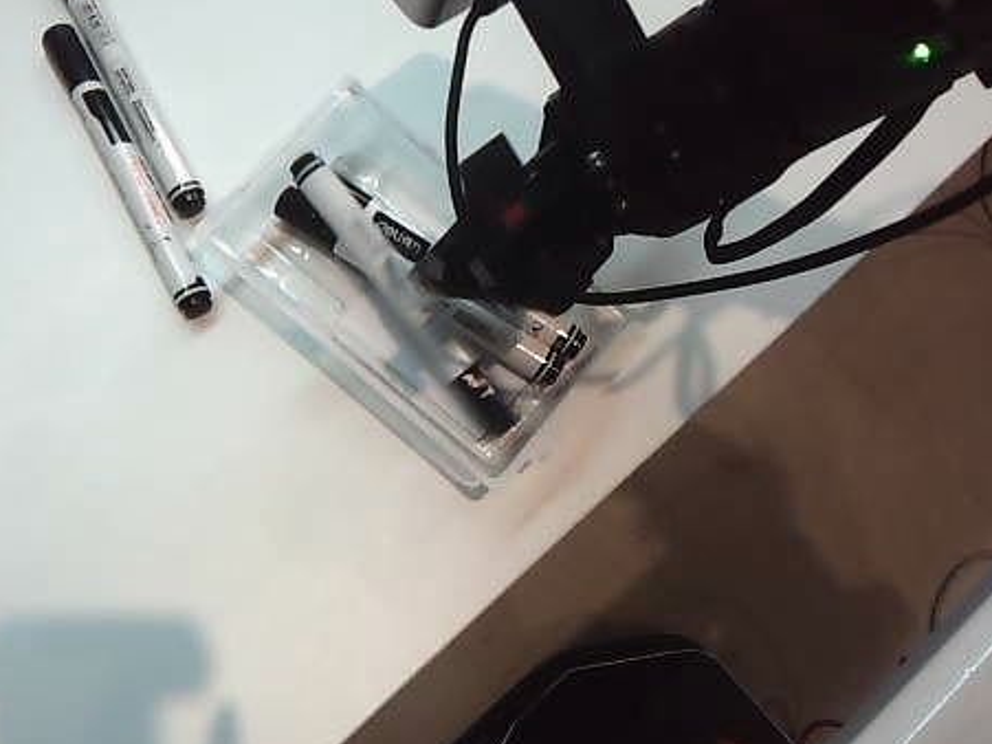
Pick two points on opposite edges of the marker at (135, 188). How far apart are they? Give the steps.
Physical span ≈ 14.7 cm
Edge pixels: (52, 26), (201, 316)
Apparent span = √((201 - 52)² + (316 - 26)²) = 326 px
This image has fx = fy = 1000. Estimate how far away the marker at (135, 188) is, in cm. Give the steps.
Distance = focal length × physical span / apparent span = 1000 × 14.7 / 326 = 45.1 cm
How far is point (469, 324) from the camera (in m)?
0.431
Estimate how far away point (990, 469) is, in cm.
128.6
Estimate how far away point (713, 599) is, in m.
1.201
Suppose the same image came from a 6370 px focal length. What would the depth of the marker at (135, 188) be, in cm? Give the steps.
Distance = focal length × physical span / apparent span = 6370 × 14.7 / 326 = 287.2 cm
